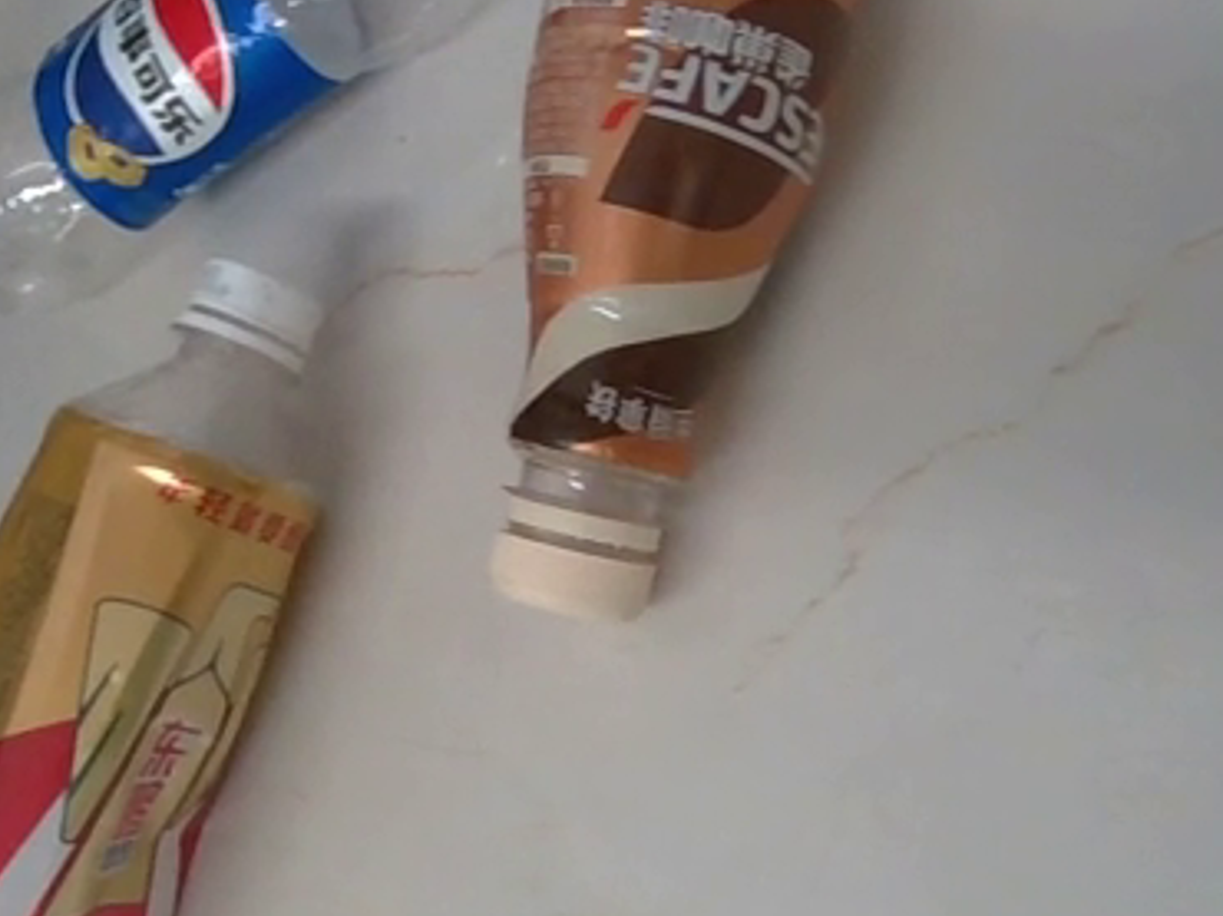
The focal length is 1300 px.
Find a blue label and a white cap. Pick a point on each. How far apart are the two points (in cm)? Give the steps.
Blue label: pixel (176, 74), depth ≈ 32.4 cm
White cap: pixel (242, 305), depth ≈ 29.6 cm
Difference across the image ≈ 6.7 cm
Depth difference = 32.4 - 29.6 = 2.8 cm
Distance = √(difference across the image² + depth difference²) = √(6.7² + 2.8²) = 7.3 cm
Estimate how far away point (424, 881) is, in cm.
27.9
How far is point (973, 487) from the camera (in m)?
0.234
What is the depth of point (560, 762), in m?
0.267
